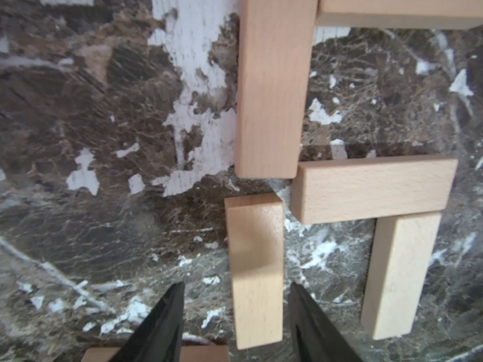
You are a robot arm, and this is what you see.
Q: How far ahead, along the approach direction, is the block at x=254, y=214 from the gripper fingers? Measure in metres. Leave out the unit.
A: 0.020
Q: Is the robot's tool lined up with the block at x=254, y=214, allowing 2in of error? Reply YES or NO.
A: YES
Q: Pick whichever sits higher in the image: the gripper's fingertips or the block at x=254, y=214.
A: the block at x=254, y=214
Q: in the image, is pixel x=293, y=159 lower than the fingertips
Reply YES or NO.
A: NO
